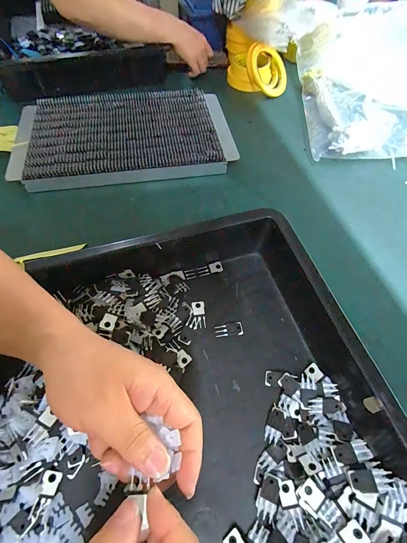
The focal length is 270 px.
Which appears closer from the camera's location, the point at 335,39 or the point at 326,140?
the point at 326,140

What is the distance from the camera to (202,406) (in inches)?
11.49

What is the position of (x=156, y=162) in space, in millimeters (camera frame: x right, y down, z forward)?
(-79, -184, 459)

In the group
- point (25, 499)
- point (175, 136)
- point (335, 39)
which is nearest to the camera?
point (25, 499)

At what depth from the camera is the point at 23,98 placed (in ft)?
2.069

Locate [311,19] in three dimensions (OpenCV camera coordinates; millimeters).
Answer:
(237, -553, 597)

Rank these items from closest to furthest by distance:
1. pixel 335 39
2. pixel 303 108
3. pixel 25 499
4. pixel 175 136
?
pixel 25 499, pixel 175 136, pixel 303 108, pixel 335 39

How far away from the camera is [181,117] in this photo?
1.724ft

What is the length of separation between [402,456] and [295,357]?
12.1 centimetres

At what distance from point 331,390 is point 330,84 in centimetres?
70.5

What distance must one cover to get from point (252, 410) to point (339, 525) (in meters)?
0.107

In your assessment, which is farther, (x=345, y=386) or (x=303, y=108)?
(x=303, y=108)

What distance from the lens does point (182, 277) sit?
0.360 metres

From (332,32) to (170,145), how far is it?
56.5 cm

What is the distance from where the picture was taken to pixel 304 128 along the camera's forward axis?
57.2 cm

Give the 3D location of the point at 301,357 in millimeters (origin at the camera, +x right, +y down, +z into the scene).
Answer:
(113, 99, 315)

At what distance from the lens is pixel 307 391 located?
28.4cm

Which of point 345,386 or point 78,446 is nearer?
point 78,446

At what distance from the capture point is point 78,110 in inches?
20.19

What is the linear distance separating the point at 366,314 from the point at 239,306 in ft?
0.573

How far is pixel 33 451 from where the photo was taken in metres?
0.241

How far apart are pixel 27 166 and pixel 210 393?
0.432m

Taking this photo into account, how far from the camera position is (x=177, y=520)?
159 millimetres
